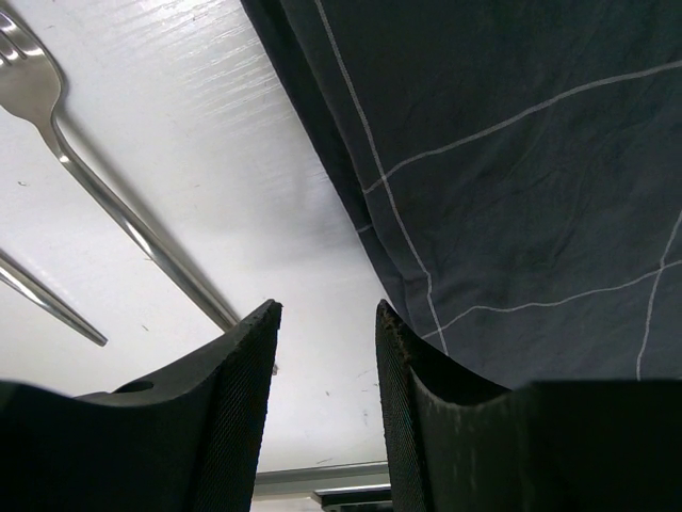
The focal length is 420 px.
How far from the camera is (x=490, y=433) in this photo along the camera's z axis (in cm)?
4.1

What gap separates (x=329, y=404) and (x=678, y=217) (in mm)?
210

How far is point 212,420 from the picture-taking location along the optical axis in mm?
74

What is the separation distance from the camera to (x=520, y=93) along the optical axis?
0.400 feet

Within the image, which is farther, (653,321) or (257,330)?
(653,321)

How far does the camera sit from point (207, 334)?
22.5cm

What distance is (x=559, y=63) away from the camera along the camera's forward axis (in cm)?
11.6

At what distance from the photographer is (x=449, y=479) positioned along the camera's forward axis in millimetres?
56

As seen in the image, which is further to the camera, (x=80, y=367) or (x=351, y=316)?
(x=80, y=367)

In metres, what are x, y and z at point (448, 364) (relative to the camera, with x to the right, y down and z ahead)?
(0.023, 0.023, 0.091)

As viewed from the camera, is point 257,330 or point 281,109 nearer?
point 257,330

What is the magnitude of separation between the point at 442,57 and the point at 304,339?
15.4cm

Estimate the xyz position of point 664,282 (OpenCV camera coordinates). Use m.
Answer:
(0.136, 0.009, 0.174)

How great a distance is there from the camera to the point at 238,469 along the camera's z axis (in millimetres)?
91

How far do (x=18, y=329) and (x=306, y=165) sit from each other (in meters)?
0.200

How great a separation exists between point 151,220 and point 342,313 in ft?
0.314

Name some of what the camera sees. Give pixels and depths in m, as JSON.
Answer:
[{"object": "fork", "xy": [108, 204], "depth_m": 0.162}]

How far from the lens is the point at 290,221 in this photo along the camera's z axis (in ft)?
0.548
